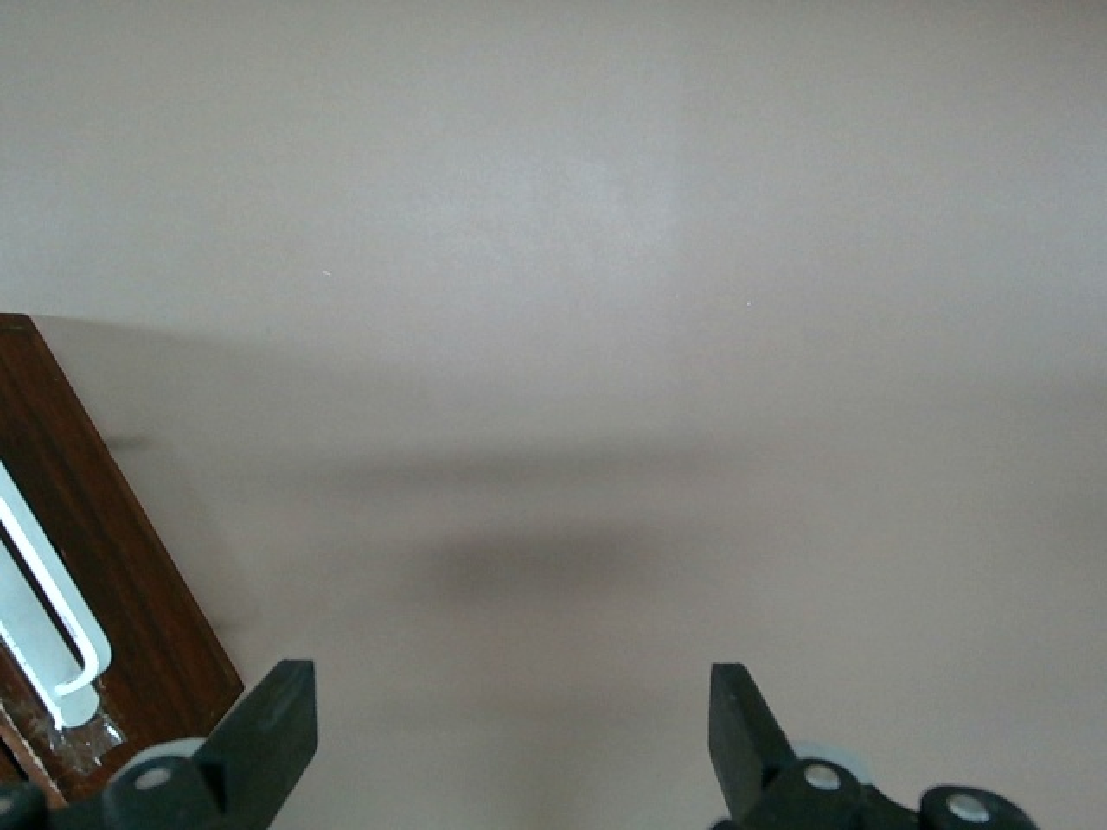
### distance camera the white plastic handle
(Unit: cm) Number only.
39.6

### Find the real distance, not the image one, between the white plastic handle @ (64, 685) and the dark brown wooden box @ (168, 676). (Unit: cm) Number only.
10.2

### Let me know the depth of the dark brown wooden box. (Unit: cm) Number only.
49.3

